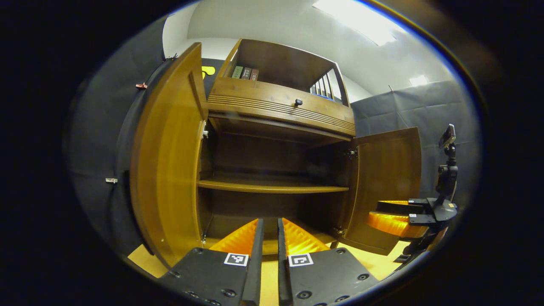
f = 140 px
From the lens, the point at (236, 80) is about 390 mm away.
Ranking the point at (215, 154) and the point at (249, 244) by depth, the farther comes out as the point at (215, 154).
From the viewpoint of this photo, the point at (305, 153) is 841 mm away.
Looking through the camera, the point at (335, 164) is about 583 mm away.
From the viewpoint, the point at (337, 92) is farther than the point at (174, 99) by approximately 1311 mm.
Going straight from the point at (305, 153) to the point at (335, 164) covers 279 mm.
